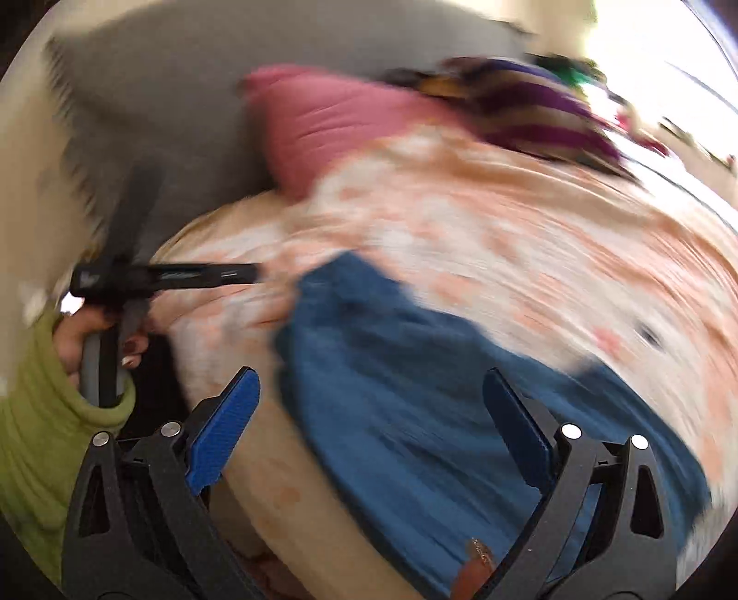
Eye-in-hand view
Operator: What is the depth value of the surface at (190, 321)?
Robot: 27.6 cm
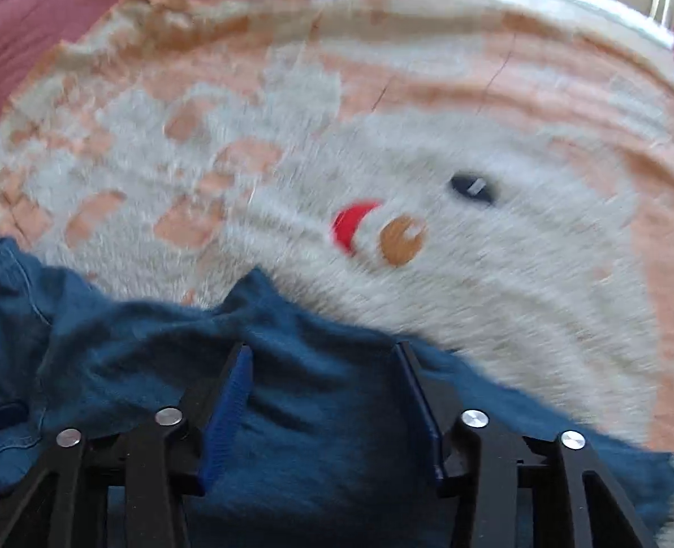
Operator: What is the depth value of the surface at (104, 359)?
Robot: 12.2 cm
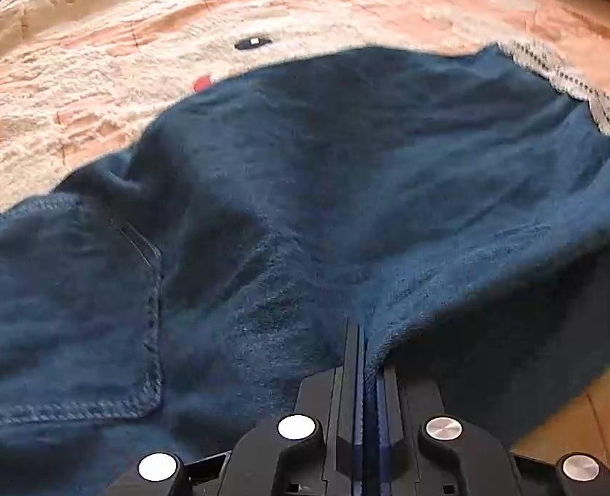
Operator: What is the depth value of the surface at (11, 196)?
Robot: 22.3 cm
